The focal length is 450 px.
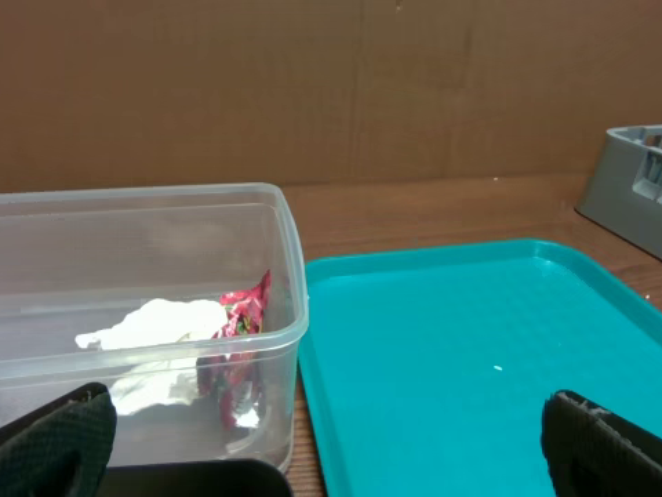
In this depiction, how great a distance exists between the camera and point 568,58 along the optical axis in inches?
23.82

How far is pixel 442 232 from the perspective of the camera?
1.708ft

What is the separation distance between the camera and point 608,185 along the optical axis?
1.790 feet

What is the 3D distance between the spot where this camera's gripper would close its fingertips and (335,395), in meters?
0.221

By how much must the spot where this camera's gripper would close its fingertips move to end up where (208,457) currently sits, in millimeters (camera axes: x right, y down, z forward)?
(-63, 76, 140)

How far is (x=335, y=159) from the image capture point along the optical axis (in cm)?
61.7

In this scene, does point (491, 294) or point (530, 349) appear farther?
point (491, 294)

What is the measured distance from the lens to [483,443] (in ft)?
0.902

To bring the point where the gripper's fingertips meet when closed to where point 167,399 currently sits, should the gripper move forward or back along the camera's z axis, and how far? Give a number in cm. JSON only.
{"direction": "forward", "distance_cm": 11.6}

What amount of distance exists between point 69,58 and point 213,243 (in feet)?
1.053

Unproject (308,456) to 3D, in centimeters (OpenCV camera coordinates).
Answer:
(-1.4, 12.3, 26.5)

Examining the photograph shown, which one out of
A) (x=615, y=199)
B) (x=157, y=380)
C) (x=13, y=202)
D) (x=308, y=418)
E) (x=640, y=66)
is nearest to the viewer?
(x=157, y=380)

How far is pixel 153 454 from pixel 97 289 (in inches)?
7.76

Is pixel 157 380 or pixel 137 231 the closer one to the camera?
pixel 157 380

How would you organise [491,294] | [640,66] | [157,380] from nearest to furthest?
[157,380]
[491,294]
[640,66]

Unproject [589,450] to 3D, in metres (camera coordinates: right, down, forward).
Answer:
(0.046, 0.036, 0.079)

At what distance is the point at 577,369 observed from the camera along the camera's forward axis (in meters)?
0.332

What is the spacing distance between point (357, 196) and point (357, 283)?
0.675 ft

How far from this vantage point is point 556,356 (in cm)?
34.2

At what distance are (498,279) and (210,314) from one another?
274 mm

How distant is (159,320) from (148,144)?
0.339 meters

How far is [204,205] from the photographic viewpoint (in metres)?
0.348

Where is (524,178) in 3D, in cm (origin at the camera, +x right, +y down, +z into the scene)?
(29.0, -10.4, 67.0)

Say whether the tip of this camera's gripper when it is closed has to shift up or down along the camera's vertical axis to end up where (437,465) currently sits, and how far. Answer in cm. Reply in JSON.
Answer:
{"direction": "down", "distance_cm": 9.3}

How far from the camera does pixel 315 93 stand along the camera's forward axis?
0.567m

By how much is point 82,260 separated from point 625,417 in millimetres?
414

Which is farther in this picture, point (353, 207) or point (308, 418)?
point (353, 207)
